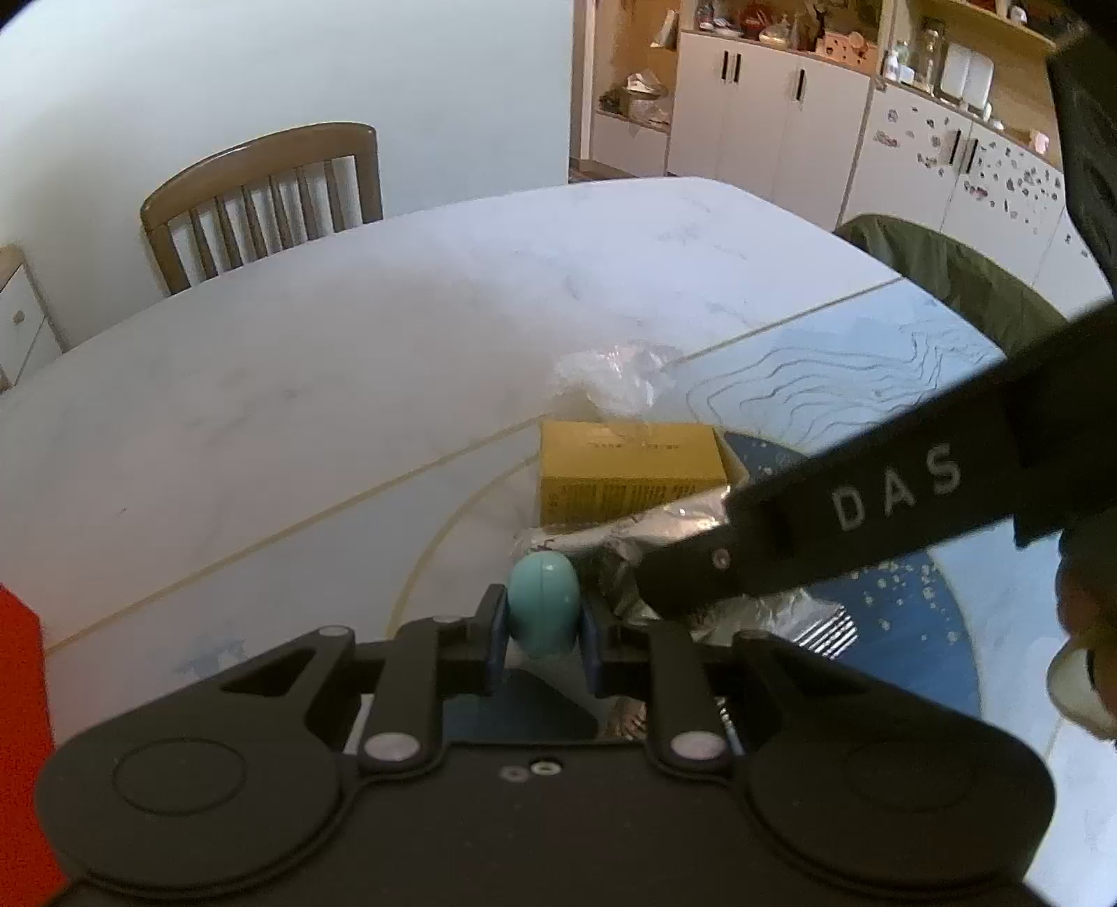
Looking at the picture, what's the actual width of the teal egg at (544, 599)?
0.018 meters
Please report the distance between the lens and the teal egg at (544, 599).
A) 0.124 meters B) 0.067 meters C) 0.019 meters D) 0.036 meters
A
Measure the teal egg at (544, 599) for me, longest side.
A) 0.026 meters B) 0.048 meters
A
